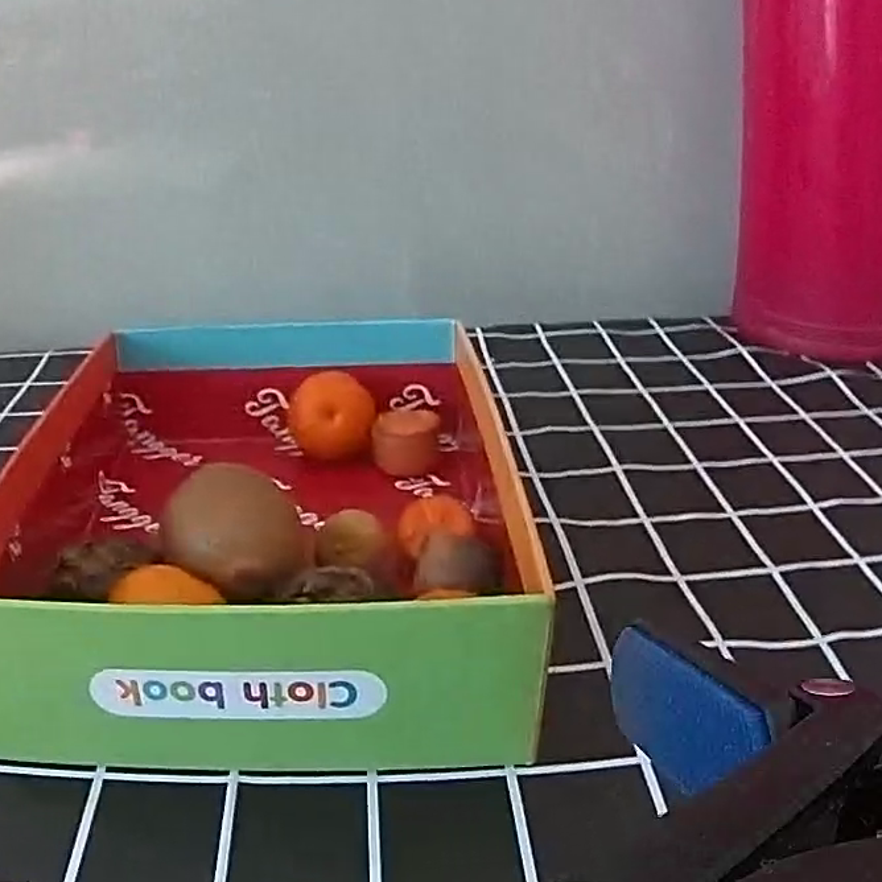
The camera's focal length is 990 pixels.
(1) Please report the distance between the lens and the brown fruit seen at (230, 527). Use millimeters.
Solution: 319 millimeters
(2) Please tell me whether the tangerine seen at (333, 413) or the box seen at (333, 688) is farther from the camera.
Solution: the tangerine
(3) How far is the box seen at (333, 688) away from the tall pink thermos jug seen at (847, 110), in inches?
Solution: 18.1 inches
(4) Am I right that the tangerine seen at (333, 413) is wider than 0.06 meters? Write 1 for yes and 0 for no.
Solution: 0
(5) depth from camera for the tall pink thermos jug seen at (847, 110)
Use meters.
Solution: 0.491 meters
